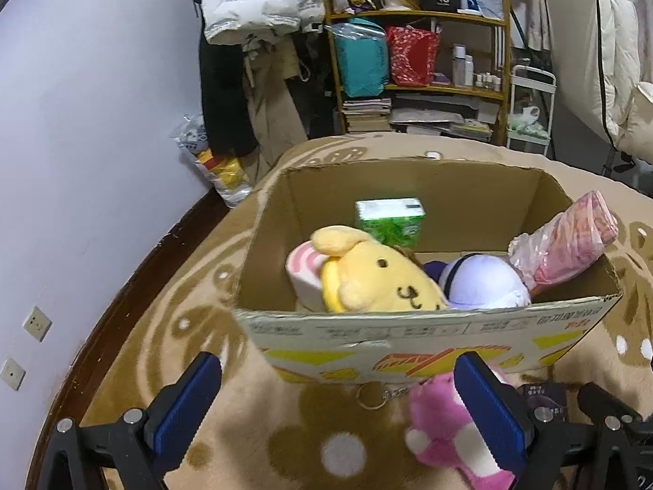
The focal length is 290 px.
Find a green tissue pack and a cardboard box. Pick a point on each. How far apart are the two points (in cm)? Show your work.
Green tissue pack: at (391, 219), depth ≈ 21.9 cm
Cardboard box: at (435, 337), depth ≈ 14.0 cm
Difference in the image plane ≈ 7.6 cm
Depth difference = 21.9 - 14.0 = 7.9 cm
Distance = √(difference in the image plane² + depth difference²) = √(7.6² + 7.9²) = 11.0 cm
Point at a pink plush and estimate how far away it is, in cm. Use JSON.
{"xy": [453, 434], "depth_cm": 14.8}
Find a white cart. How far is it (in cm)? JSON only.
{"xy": [527, 106], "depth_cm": 83.1}
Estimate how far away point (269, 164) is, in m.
1.10
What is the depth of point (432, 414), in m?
0.15
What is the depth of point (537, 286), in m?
0.18
